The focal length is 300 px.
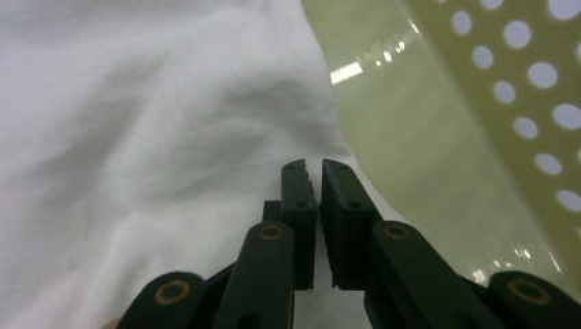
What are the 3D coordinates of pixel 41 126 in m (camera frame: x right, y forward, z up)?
(-0.083, 0.098, 0.013)

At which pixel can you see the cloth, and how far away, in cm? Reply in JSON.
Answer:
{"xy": [136, 124], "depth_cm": 10.3}

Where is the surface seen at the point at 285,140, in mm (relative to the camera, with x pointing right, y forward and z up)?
(-2, 110, 9)

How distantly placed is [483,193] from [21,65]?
0.209m

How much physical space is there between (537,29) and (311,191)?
0.083 m

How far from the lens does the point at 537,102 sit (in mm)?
99

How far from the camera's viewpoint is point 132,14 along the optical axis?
131 mm

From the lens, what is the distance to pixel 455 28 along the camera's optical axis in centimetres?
11.4

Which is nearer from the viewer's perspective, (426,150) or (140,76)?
(140,76)

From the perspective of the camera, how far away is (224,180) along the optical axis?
10.7cm

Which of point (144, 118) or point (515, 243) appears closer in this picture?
point (144, 118)

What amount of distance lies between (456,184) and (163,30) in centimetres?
14.5

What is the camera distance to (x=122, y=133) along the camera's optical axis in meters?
0.103

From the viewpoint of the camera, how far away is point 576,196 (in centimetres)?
10.3

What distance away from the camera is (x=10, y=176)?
3.82 inches

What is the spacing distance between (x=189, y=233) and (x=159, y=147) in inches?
1.23

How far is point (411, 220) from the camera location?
127 millimetres
